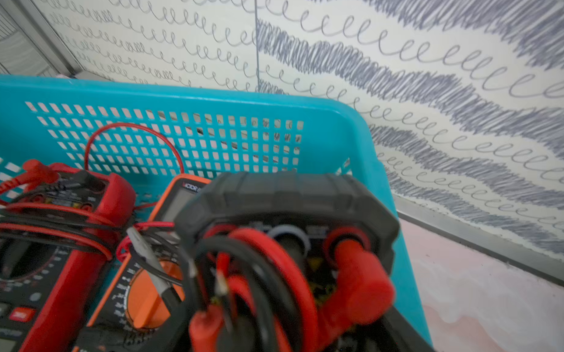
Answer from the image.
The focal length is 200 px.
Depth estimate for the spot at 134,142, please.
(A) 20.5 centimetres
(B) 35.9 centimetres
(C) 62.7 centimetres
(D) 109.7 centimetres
A
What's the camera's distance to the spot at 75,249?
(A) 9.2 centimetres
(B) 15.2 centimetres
B
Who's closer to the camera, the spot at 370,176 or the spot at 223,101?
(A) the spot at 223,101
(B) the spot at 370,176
B
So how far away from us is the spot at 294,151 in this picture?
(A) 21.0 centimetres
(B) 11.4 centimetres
A
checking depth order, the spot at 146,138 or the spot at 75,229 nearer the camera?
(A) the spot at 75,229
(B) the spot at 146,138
A
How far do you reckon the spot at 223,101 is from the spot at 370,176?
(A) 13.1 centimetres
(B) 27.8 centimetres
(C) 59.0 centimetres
A
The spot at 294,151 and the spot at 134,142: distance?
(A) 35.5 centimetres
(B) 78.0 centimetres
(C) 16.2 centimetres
C
